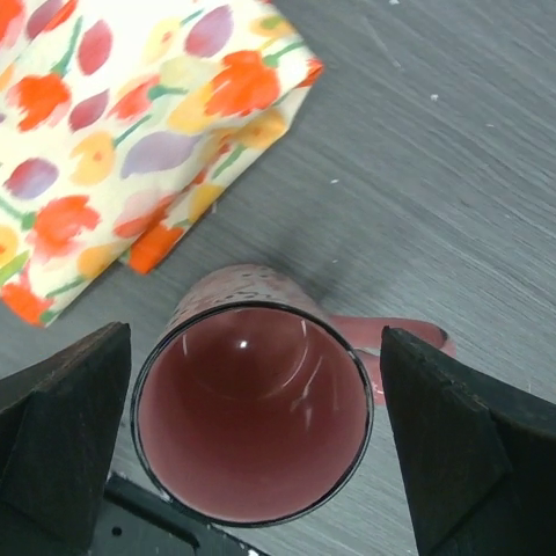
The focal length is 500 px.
Left/right direction to push the orange floral cloth @ (38, 130) to the pink patterned cup @ (256, 393): right.
In image terms, the vertical direction the pink patterned cup @ (256, 393) must move to reach the orange floral cloth @ (38, 130) is up.
